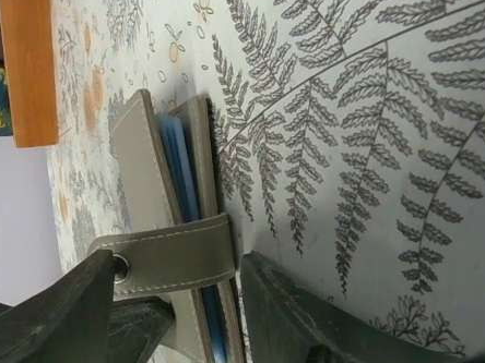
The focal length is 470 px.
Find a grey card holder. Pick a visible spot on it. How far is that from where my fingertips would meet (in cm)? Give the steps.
Where the fingertips would meet: pixel (178, 260), depth: about 14.9 cm
Grey card holder: pixel (175, 256), depth: about 15.3 cm
Forward = object depth - fingertip depth = 15.3 - 14.9 = 0.4 cm
Right of the fingertips: about -0.1 cm
Down from the fingertips: about -0.1 cm
Total distance = sqrt(forward^2 + right^2 + down^2) = sqrt(0.4^2 + (-0.1)^2 + (-0.1)^2) = 0.4 cm
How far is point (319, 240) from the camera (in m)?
0.12
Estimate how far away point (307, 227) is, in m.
0.12
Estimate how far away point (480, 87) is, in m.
0.07
